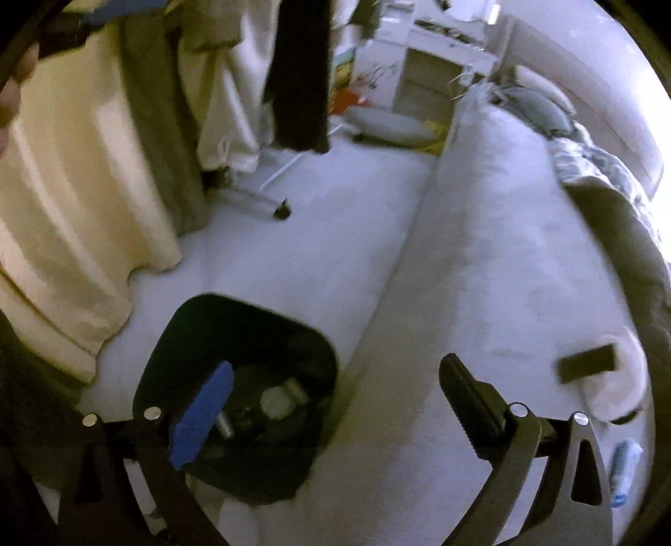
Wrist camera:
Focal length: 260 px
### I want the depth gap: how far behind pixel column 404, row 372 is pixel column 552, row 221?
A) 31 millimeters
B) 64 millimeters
B

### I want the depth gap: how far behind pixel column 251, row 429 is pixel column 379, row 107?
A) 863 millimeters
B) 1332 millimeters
A

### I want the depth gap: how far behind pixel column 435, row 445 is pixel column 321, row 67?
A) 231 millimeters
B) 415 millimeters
A

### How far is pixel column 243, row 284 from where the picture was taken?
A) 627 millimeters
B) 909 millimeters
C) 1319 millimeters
A

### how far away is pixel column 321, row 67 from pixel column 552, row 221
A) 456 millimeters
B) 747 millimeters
A

